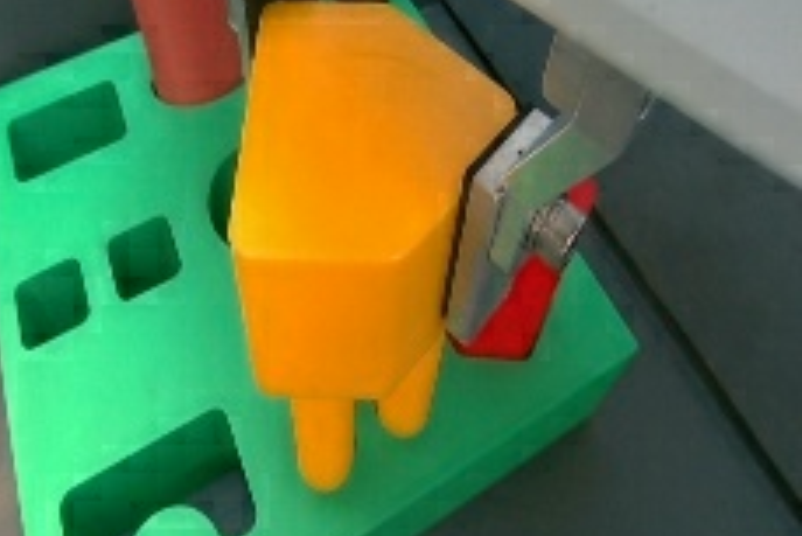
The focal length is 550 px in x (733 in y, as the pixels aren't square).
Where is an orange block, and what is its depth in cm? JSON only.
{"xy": [362, 134], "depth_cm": 12.3}
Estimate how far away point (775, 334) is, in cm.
24.3
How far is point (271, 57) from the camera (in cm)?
13.3
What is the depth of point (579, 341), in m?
0.218
